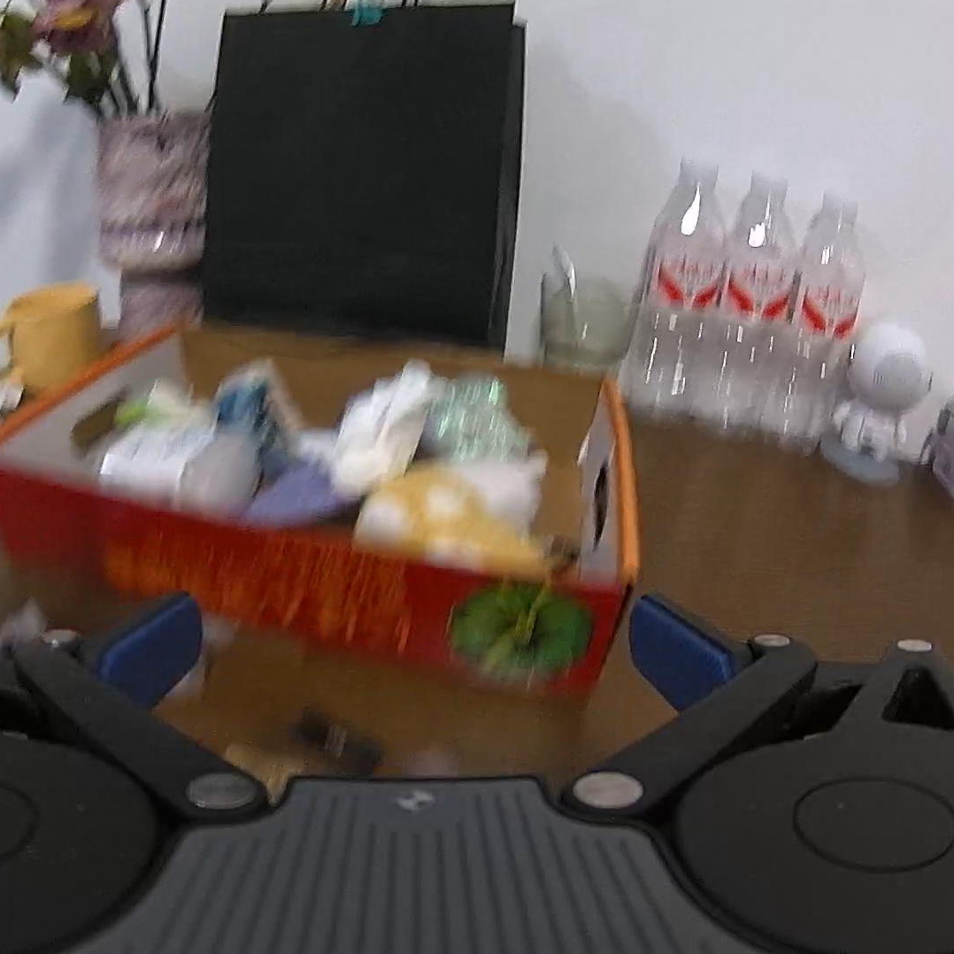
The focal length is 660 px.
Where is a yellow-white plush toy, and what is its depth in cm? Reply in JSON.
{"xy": [433, 516], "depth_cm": 29.9}
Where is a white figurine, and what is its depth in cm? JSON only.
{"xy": [890, 376], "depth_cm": 44.1}
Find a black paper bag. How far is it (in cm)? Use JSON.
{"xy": [364, 149], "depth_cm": 46.5}
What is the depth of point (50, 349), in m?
0.52
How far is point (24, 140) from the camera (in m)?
0.68
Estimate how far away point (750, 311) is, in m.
0.48
